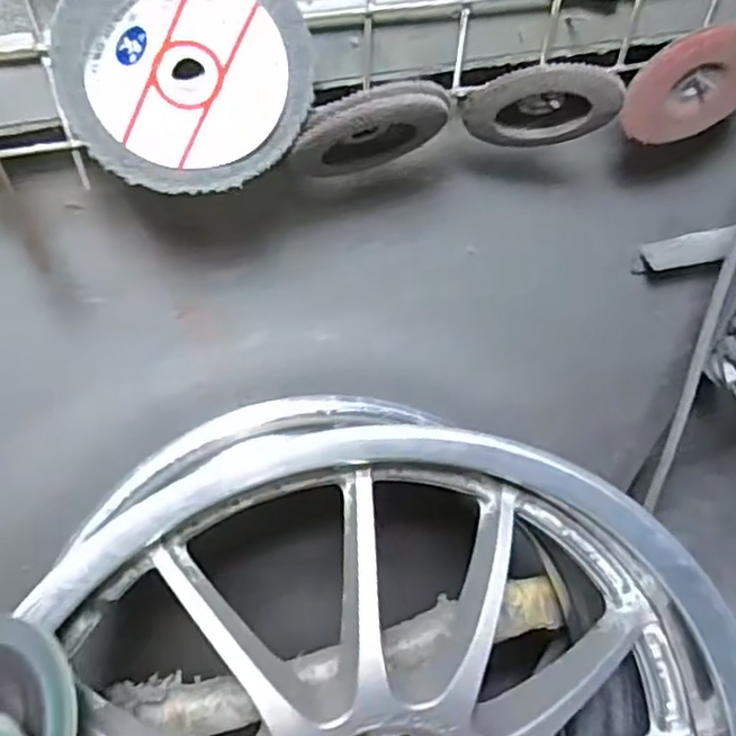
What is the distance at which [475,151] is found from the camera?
506 mm

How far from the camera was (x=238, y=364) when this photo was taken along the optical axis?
2.084 feet

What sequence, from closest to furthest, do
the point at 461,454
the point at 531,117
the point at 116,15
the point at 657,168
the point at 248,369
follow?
the point at 116,15, the point at 461,454, the point at 531,117, the point at 657,168, the point at 248,369

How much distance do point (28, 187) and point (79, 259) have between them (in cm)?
7.5

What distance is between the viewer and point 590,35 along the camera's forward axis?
41.8 cm

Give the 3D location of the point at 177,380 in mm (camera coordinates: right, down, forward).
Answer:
(-162, 11, 621)

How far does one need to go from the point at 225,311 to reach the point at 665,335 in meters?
0.441

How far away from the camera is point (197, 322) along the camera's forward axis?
0.596 meters

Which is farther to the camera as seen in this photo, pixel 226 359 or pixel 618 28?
pixel 226 359

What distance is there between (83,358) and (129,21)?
329 mm

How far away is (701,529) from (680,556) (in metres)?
0.678

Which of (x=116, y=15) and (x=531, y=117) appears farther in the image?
(x=531, y=117)

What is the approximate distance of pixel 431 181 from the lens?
1.722ft

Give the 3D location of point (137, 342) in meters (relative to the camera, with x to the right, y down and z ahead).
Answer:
(-0.183, -0.021, 0.581)

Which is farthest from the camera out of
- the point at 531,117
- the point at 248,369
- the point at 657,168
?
the point at 248,369

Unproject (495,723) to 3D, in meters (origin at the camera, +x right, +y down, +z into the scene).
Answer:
(0.077, 0.213, 0.446)

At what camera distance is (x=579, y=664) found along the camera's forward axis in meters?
0.455

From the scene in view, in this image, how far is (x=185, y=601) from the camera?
39.6 cm

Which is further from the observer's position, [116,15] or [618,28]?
[618,28]

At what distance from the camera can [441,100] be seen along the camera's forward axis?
1.276ft

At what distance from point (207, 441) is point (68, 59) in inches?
12.69

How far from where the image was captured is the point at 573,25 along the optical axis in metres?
0.411

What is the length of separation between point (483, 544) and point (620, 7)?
32.1 centimetres
